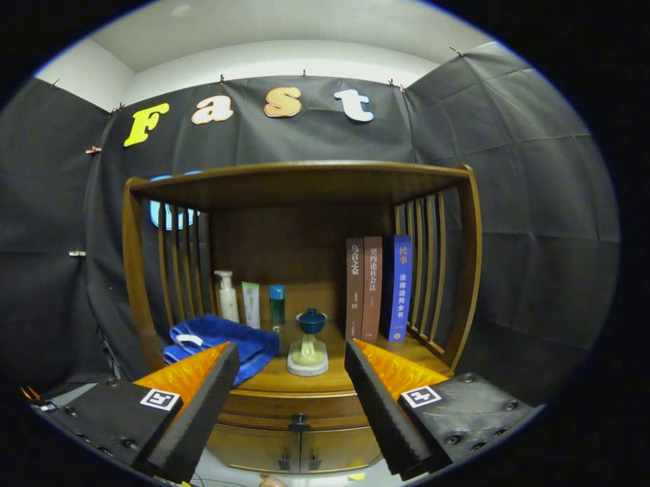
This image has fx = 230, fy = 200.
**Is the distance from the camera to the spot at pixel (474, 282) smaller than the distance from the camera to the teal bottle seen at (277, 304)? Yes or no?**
Yes.

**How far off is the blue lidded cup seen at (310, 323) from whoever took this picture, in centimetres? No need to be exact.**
I'd say 51 centimetres.

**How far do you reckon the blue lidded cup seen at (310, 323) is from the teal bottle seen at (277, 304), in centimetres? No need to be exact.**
Looks like 10 centimetres.

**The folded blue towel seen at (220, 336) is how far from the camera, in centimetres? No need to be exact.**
Roughly 37 centimetres from the viewpoint.

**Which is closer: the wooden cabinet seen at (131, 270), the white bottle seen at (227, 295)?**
The closer one is the wooden cabinet.

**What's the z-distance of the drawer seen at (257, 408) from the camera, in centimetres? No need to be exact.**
It's 27 centimetres away.

